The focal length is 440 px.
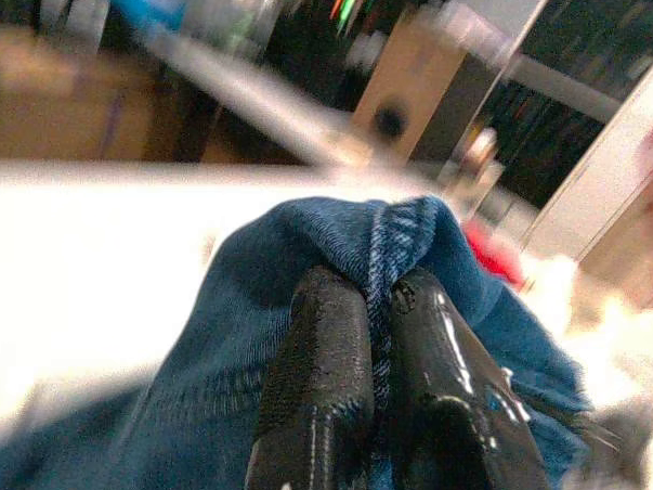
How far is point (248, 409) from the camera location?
9.9 cm

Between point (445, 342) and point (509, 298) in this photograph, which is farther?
point (509, 298)

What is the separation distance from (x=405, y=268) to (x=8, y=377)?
27.4cm

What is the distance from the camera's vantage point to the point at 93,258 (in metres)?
0.375

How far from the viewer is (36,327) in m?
0.296

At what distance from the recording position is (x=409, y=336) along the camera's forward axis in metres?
0.069

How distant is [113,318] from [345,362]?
0.315 metres

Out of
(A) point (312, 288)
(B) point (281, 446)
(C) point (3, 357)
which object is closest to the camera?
(B) point (281, 446)

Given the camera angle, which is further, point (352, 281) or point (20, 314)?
point (20, 314)

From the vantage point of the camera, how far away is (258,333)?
0.109 meters

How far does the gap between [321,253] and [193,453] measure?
5.4 centimetres

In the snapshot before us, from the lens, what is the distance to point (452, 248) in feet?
0.327

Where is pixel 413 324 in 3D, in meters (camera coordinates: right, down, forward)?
(0.014, 0.013, 0.071)

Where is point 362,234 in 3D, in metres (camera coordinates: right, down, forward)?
(0.008, -0.002, 0.091)

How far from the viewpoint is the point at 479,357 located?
66 mm

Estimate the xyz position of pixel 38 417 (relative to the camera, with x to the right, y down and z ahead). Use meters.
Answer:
(-0.161, 0.096, 0.248)

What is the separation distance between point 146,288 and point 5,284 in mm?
96

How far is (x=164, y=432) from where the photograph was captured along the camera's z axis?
10.7cm

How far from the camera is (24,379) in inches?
10.29

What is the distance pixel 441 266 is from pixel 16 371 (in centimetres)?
27.5

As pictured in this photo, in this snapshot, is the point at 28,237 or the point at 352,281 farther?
the point at 28,237

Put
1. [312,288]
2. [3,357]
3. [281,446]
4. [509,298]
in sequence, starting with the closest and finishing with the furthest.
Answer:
[281,446]
[312,288]
[509,298]
[3,357]

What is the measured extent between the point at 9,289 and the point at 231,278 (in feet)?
0.874
